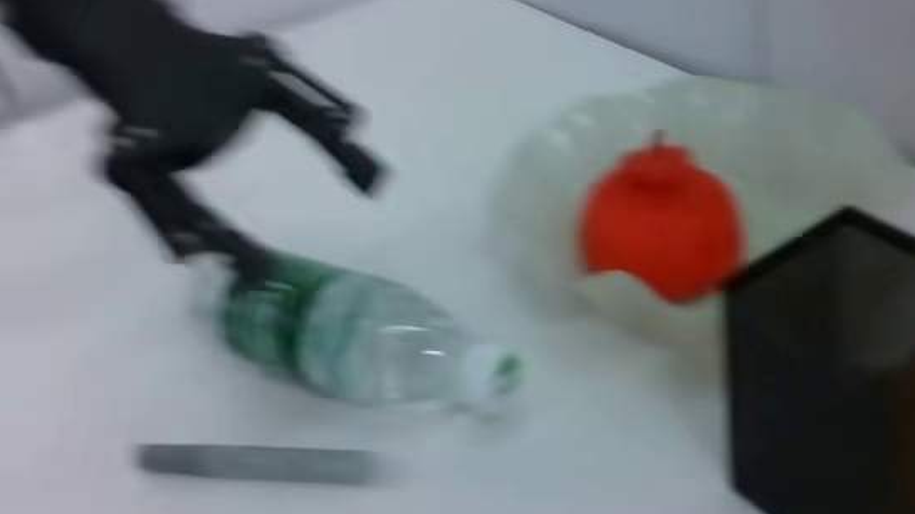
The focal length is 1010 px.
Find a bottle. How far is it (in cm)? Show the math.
Pixel: (353, 335)
Opposite edges: (338, 398), (371, 275)
Size in the image = sqrt((371 - 338)^2 + (398 - 275)^2) = 127 px
Real size: about 6.1 cm
Depth = focal length * real size / size in the image = 1010 * 6.1 / 127 = 48.5 cm
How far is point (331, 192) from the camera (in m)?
0.676
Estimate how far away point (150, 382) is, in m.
0.537
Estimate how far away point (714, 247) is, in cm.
51.8
